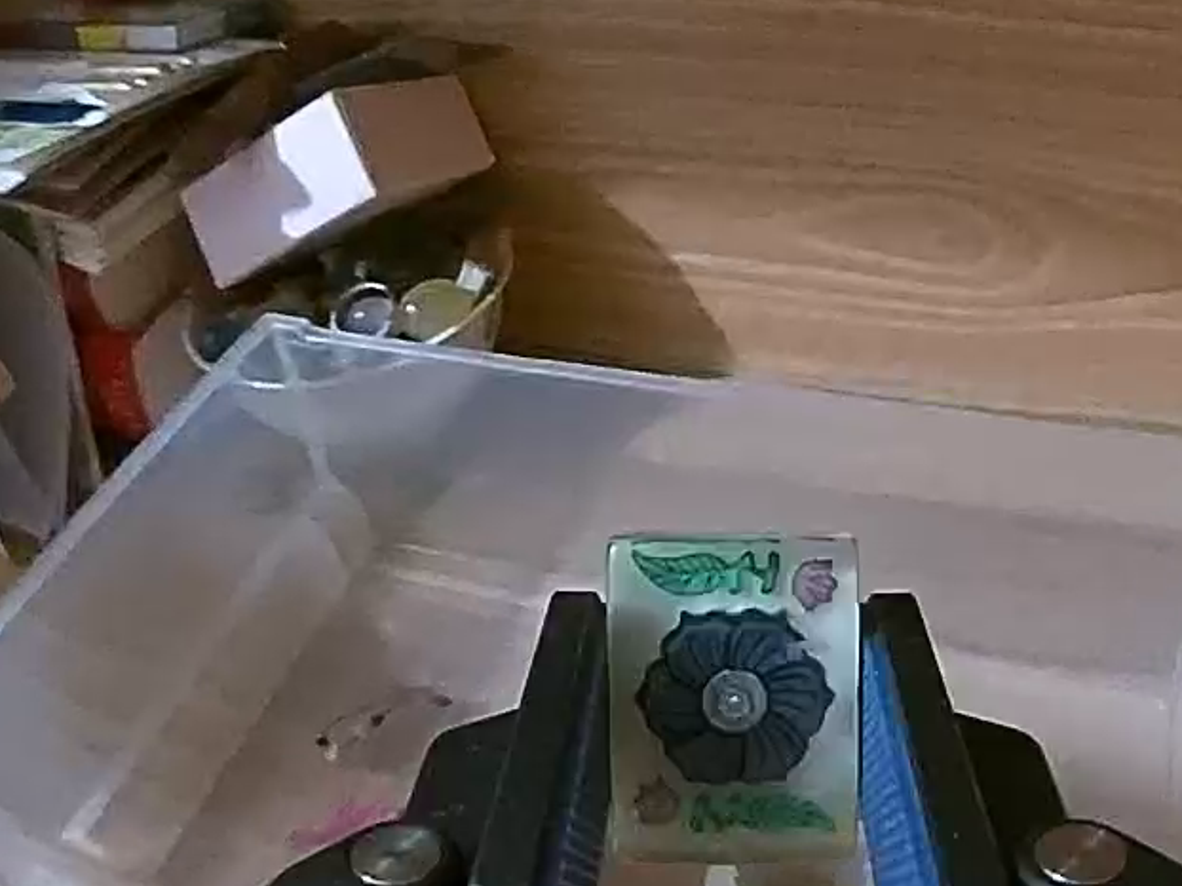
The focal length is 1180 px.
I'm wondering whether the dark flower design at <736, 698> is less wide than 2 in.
Yes
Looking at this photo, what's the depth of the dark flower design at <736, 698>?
Around 116 mm
